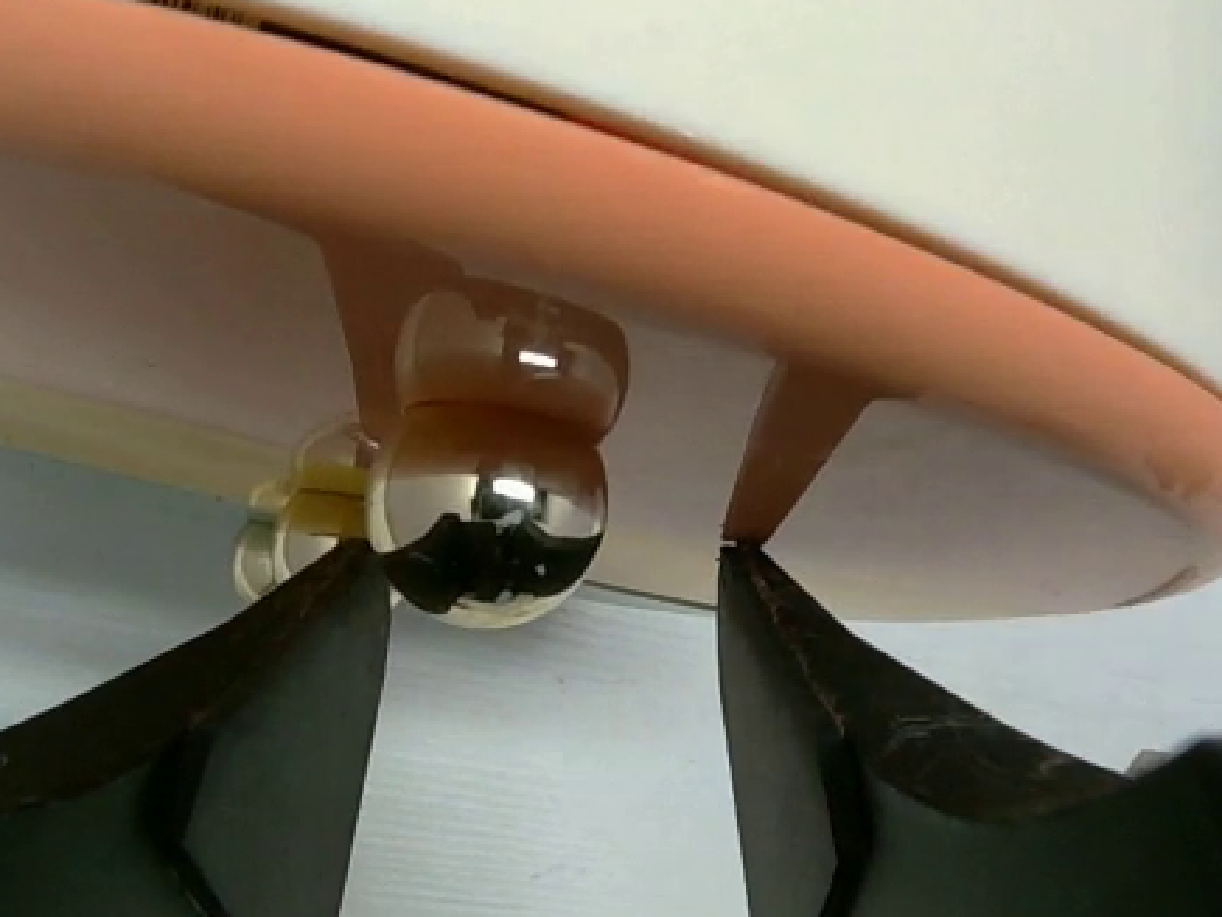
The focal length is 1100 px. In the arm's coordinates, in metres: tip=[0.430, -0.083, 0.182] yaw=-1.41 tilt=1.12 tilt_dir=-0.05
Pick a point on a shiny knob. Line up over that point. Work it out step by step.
Shiny knob: pixel (491, 506)
Going straight down, the gripper lands at: (329, 611)
Offset right in the picture ≈ -0.022 m, after correcting for the viewing angle (in raw pixels, the point is right of the landing spot)
Offset up in the picture ≈ 0.002 m
Picture right, in the arm's axes = (cos(yaw), sin(yaw)) = (cos(-1.41), sin(-1.41)) = (0.160, -0.987)
Picture up, in the arm's axes = (-sin(yaw), cos(yaw)) = (0.987, 0.160)
Move = offset right × picture right + offset up × picture up = -0.022 × (0.160, -0.987) + 0.002 × (0.987, 0.160) = (-0.002, 0.022) m
New position = tip + move = (0.430, -0.083) + (-0.002, 0.022) = (0.428, -0.061) m
Distance to move = √((-0.002)² + 0.022²) = 0.022 m
Lined up before moving (within 0.02 m)? 0.022 ≥ 0.02, so no
